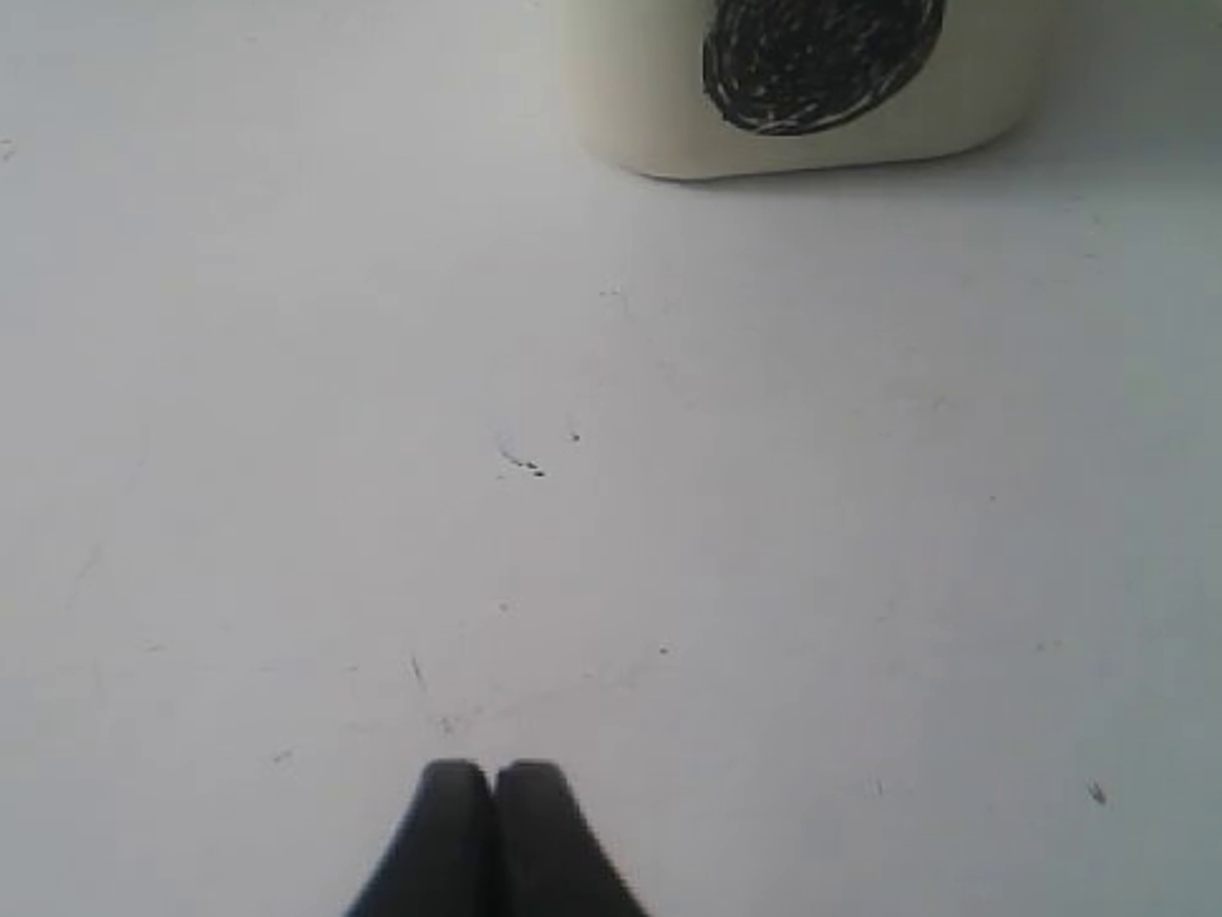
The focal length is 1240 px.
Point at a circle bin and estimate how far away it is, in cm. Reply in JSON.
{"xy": [706, 74], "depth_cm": 37.1}
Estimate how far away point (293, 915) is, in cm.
24.1
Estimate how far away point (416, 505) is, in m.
0.317
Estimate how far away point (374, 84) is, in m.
0.477
